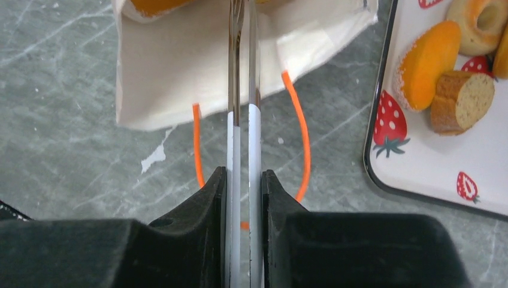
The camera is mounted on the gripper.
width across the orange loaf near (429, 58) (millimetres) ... 46
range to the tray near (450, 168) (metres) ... 0.344
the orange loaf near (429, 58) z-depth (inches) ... 11.6
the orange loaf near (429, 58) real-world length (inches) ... 4.4
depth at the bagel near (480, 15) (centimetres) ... 33.3
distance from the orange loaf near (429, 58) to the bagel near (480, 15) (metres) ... 0.121
